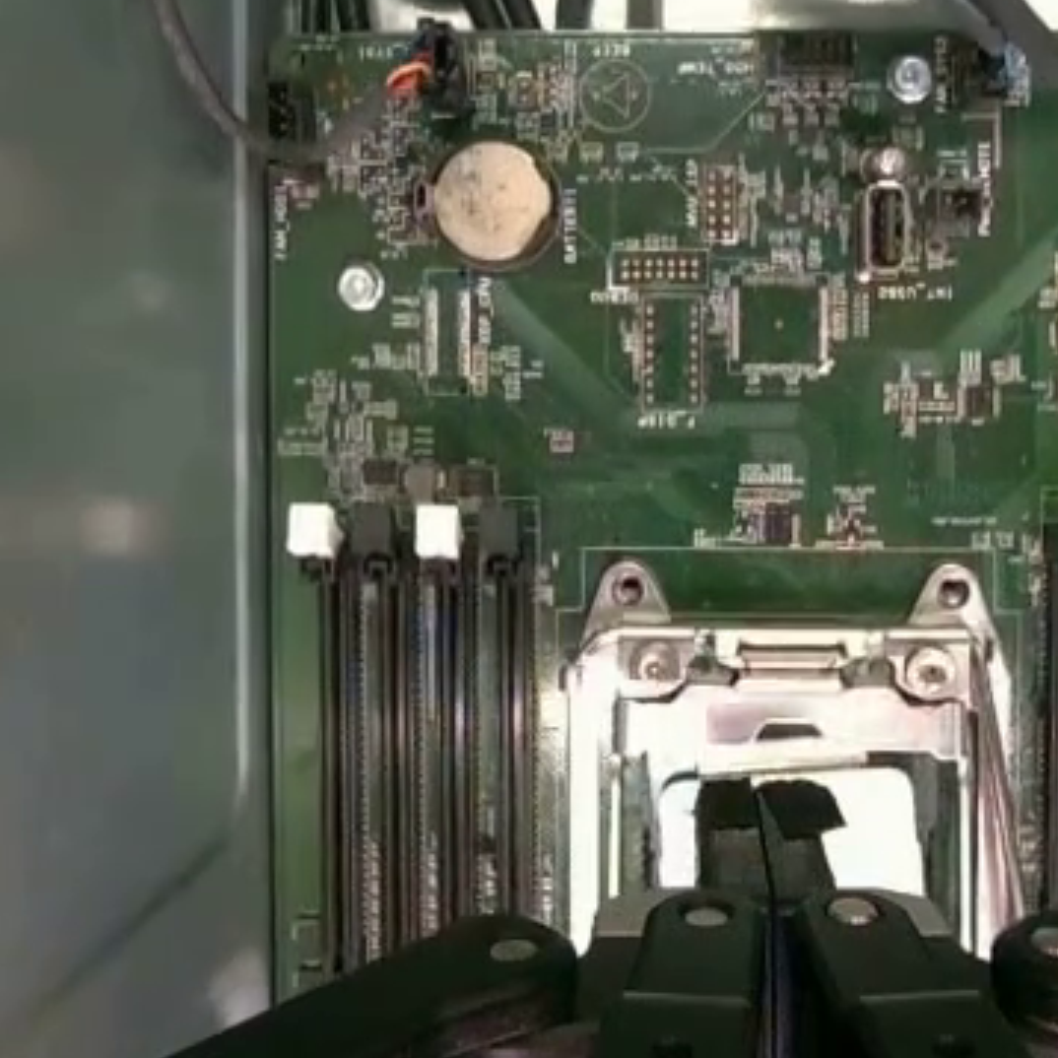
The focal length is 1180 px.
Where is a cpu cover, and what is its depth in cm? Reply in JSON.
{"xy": [766, 669], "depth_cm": 19.7}
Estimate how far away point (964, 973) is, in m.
0.10
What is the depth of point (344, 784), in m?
0.20
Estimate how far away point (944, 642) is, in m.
0.20
